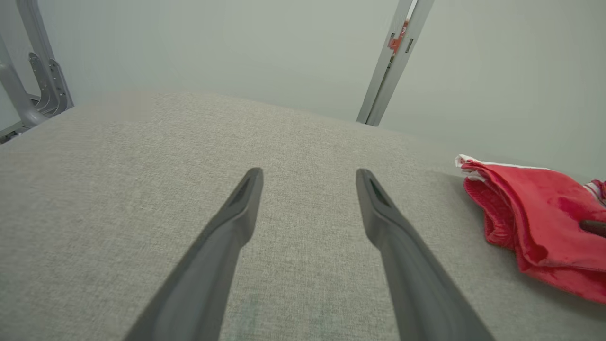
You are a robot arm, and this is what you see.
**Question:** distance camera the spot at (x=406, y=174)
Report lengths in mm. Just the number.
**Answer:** 298

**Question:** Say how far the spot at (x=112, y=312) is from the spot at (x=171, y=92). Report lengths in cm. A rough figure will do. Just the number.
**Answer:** 34

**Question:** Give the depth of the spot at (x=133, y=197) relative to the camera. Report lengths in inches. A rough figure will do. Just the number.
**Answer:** 8

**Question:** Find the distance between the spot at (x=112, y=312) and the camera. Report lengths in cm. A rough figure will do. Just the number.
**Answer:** 13

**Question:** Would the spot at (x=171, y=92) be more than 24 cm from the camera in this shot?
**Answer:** Yes

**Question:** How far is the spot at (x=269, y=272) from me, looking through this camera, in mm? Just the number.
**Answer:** 169

